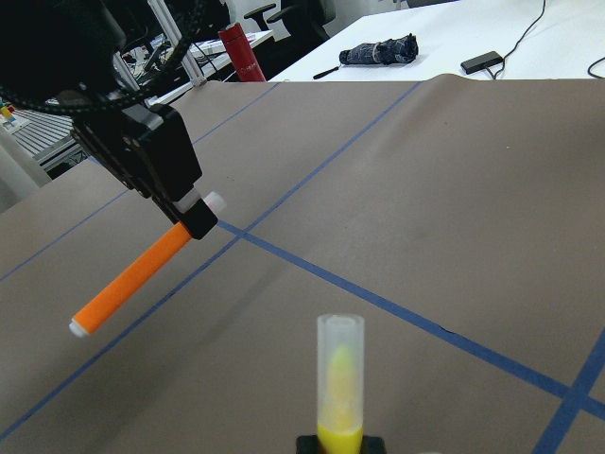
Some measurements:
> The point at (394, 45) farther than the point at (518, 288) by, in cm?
Approximately 74.3 cm.
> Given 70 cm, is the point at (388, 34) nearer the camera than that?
No.
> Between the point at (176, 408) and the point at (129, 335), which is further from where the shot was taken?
That's the point at (129, 335).
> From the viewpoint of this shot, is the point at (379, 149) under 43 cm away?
No.
